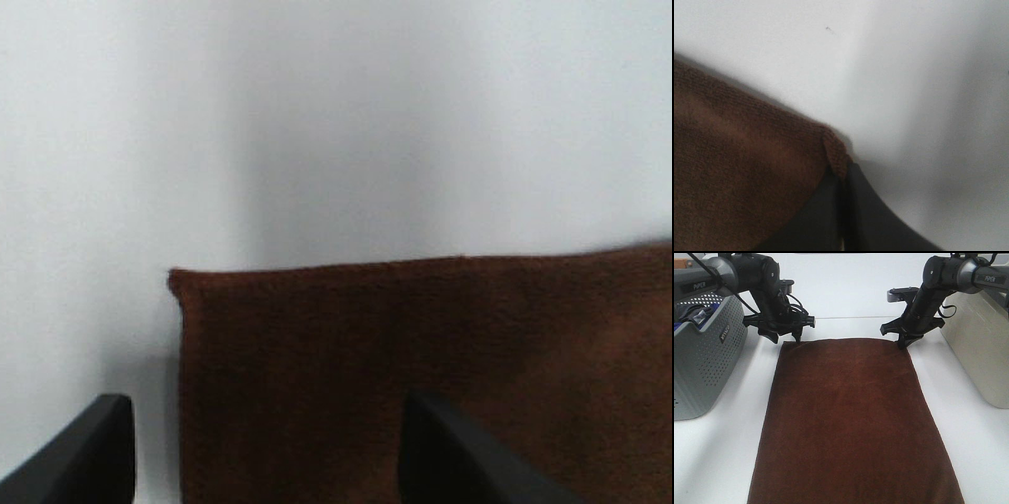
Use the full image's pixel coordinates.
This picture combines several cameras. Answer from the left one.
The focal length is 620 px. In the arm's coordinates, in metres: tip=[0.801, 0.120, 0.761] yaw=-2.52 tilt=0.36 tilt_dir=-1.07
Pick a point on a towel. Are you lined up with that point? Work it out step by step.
Towel: pixel (433, 353)
Where the gripper would land: (257, 403)
Gap right in the picture: about 0.044 m
Gap up in the picture: about 0.013 m
Picture right, in the arm's axes = (cos(yaw), sin(yaw)) = (cos(-2.52), sin(-2.52)) = (-0.813, -0.582)
Picture up, in the arm's axes = (-sin(yaw), cos(yaw)) = (0.582, -0.813)
Move = gap right * picture right + gap up * picture up = 0.044 * (-0.813, -0.582) + 0.013 * (0.582, -0.813) = (-0.028, -0.036) m
Target = tip + move = (0.801, 0.120) + (-0.028, -0.036) = (0.773, 0.084) m
Length of the move = sqrt((-0.028)^2 + (-0.036)^2) = 0.046 m
Lined up (within 0.02 m)? 0.046 >= 0.02, so no
